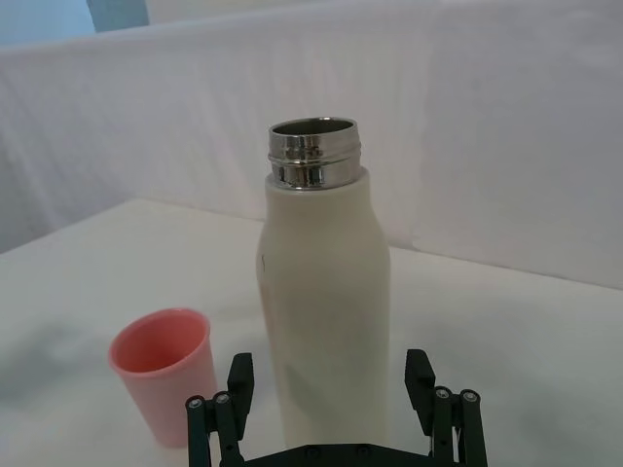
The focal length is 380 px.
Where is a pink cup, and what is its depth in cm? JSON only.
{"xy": [161, 355], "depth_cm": 29.7}
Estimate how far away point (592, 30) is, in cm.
32.1
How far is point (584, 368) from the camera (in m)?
0.316
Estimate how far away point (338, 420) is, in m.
0.207
